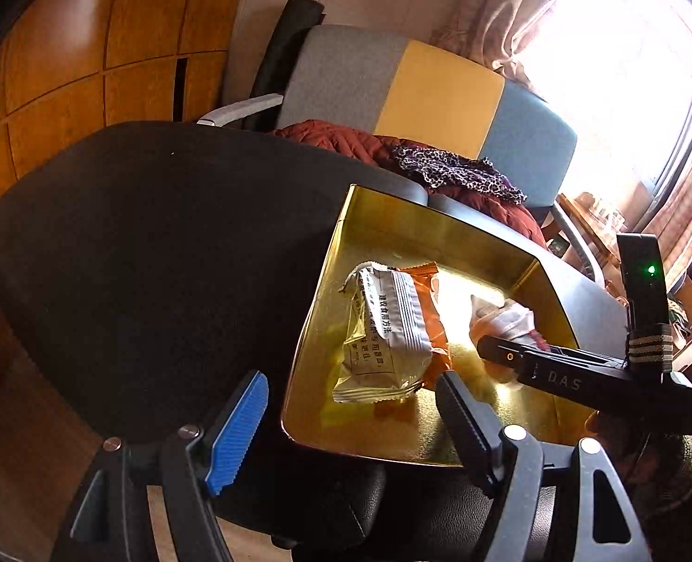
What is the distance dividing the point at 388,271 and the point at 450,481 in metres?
0.169

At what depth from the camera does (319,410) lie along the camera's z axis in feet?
0.612

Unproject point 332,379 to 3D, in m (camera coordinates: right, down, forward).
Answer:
(-0.010, 0.074, 0.206)

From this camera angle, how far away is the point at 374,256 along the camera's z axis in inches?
12.71

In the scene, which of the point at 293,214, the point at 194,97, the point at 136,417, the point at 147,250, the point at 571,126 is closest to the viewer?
the point at 136,417

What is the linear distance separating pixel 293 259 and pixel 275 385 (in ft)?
0.458

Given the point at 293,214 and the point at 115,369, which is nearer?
the point at 115,369

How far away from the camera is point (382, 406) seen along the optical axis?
0.200 m

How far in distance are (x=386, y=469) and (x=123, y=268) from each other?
30.2 centimetres

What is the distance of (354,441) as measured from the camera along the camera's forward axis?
0.577 ft

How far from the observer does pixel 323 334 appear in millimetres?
232

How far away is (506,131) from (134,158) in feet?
3.618

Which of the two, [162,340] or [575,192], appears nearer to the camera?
[162,340]

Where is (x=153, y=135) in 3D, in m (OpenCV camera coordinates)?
(-0.422, -0.326, 0.467)

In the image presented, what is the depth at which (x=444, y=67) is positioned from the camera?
774mm

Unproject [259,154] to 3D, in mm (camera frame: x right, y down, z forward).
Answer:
(-154, -227, 464)

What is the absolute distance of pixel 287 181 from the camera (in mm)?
410

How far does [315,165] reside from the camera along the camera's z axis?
472 mm

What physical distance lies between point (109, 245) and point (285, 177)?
0.891ft

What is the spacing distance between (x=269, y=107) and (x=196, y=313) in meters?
0.944

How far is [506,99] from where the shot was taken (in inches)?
30.31

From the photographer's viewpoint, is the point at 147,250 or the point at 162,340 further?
the point at 147,250

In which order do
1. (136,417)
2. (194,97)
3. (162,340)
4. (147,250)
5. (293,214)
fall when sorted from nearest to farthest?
(136,417) → (162,340) → (147,250) → (293,214) → (194,97)
